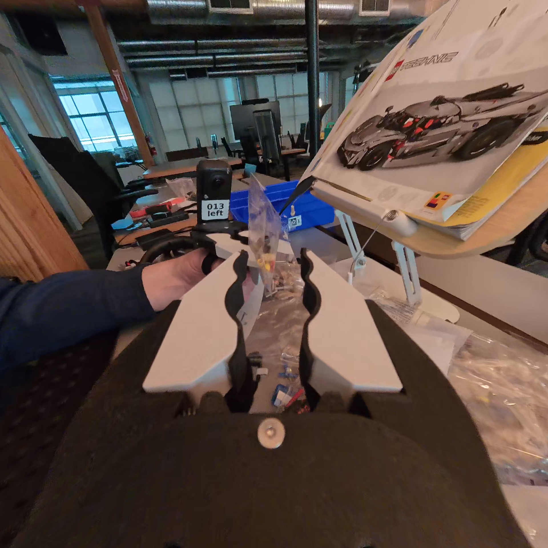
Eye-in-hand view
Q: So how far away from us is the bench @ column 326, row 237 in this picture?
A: 0.62 m
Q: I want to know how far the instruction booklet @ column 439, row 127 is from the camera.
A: 0.23 m
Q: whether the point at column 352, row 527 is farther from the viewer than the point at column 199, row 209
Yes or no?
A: no
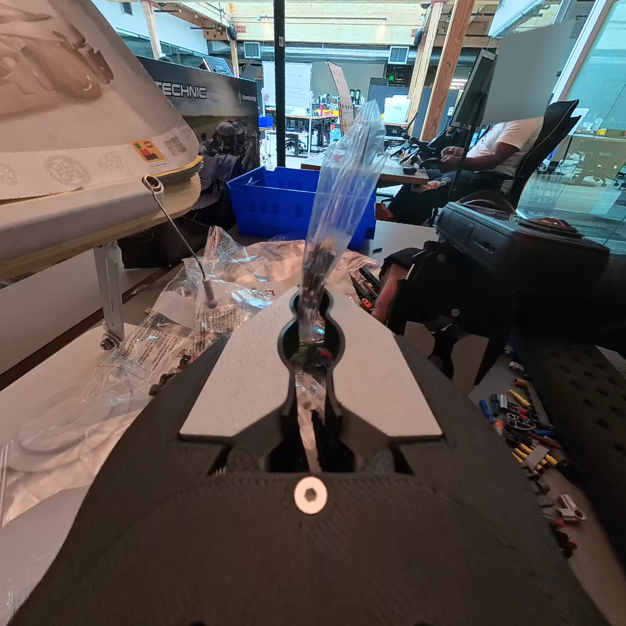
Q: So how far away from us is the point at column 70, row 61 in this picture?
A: 0.17 m
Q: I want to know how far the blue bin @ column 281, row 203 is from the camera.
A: 0.50 m
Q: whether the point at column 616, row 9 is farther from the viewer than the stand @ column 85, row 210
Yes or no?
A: yes
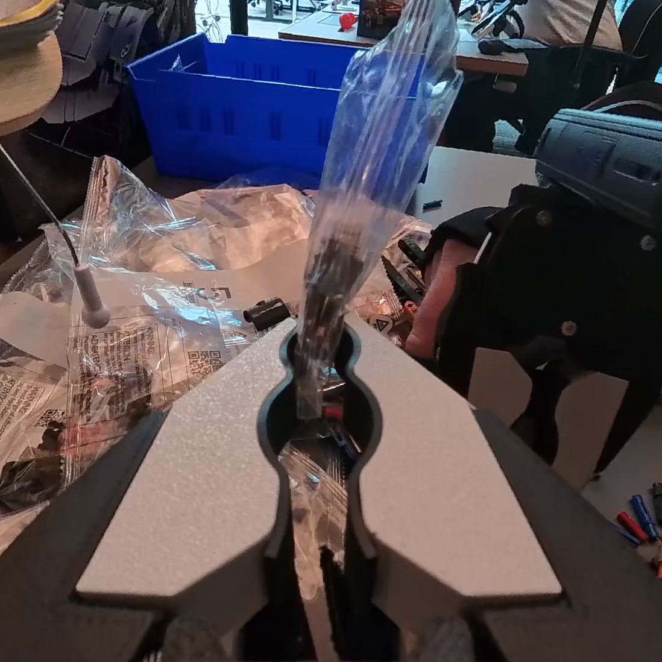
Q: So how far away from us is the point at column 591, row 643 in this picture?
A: 0.06 m
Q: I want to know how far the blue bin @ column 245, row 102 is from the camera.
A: 0.47 m
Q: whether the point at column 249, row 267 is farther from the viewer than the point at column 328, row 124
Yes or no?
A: no
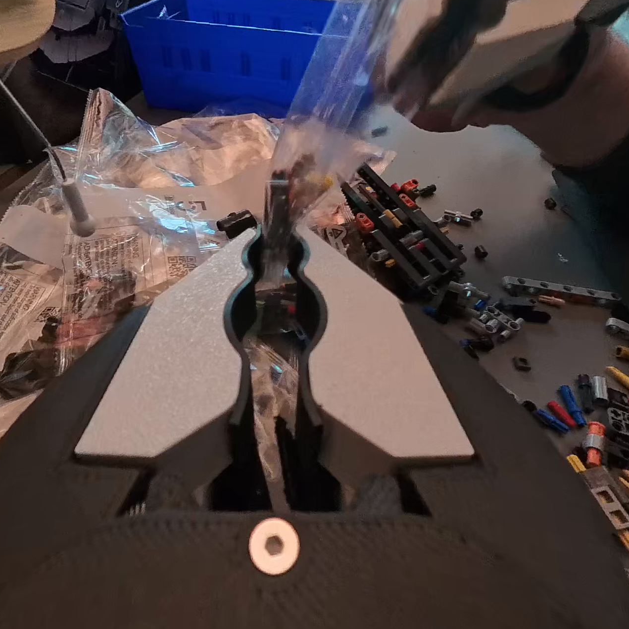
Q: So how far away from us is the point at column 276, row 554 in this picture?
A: 0.06 m
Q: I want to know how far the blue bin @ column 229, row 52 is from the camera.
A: 0.40 m
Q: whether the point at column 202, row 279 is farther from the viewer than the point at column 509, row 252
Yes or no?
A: no
